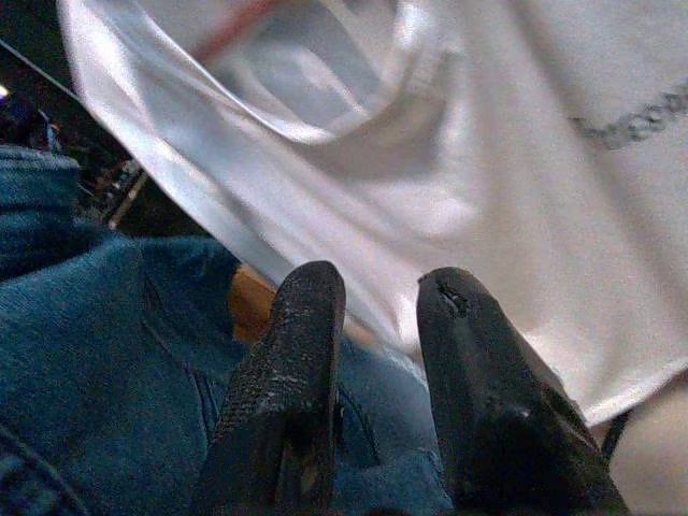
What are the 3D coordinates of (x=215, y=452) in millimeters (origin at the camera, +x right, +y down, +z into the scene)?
(-18, 26, 59)

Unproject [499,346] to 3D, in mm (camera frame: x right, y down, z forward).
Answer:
(23, 14, 67)

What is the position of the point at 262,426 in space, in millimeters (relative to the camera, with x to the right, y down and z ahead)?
(-11, 22, 56)

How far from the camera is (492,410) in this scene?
0.192 ft

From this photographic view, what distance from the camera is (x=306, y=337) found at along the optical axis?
68mm

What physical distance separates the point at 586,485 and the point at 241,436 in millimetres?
44

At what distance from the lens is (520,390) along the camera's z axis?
0.060 metres

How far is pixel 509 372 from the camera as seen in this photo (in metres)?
0.063

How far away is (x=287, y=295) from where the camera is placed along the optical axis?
79 millimetres

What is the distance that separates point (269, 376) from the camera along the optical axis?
6.1 cm

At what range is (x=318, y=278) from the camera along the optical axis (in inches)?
3.26

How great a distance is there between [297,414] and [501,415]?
27 mm

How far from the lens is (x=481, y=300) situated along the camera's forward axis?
78 millimetres

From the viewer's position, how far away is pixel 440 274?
3.56 inches
